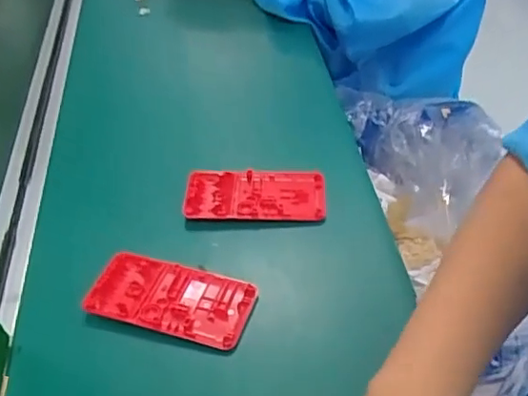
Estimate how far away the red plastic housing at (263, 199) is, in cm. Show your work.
Opposite edges: (185, 194), (326, 197)
Real span ~ 12.7 cm
Apparent span = sqrt((326 - 185)**2 + (197 - 194)**2) = 141 px
Focal length ~ 590 px
Distance from the camera = focal length * real span / apparent span = 590 * 12.7 / 141 = 53.1 cm
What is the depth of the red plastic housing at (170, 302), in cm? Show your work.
Opposite edges: (97, 278), (248, 321)
Real span ~ 12.0 cm
Apparent span = sqrt((248 - 97)**2 + (321 - 278)**2) = 157 px
Distance from the camera = focal length * real span / apparent span = 590 * 12.0 / 157 = 45.1 cm
